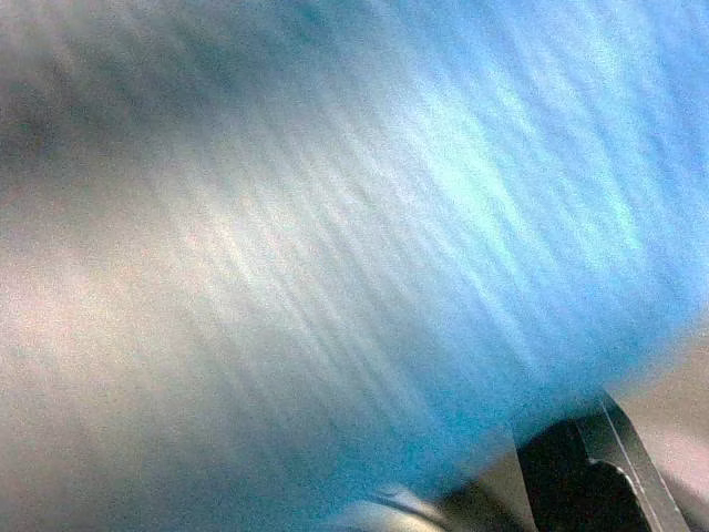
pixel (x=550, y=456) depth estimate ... 7.0 cm
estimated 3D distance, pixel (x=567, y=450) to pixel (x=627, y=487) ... 0.8 cm
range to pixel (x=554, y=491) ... 7.0 cm
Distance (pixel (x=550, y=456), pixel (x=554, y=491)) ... 0.6 cm
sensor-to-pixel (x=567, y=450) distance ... 6.7 cm
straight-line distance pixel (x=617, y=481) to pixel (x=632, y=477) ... 0.2 cm
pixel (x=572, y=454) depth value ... 6.6 cm
